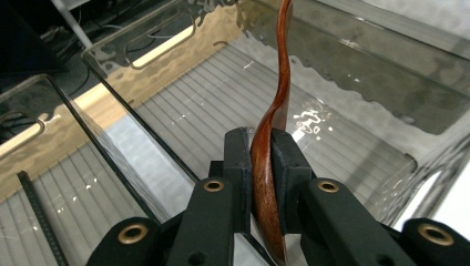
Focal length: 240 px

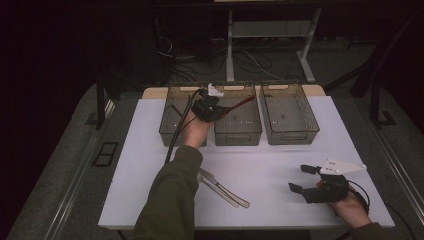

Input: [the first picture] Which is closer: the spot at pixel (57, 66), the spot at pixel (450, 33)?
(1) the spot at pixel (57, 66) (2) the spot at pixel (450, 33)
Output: 2
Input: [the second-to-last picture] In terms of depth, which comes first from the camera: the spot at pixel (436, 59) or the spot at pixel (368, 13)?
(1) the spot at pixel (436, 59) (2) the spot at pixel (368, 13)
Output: 1
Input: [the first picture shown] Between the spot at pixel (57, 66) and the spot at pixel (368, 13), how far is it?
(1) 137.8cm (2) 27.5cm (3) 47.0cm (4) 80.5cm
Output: 1
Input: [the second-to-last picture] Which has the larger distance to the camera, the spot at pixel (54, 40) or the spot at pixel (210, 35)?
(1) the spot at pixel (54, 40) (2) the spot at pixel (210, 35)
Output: 1
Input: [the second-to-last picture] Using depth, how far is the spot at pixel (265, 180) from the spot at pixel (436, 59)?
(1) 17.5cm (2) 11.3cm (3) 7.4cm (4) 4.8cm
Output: 1
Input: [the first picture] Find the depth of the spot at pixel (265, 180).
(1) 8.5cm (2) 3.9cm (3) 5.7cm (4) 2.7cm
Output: 1
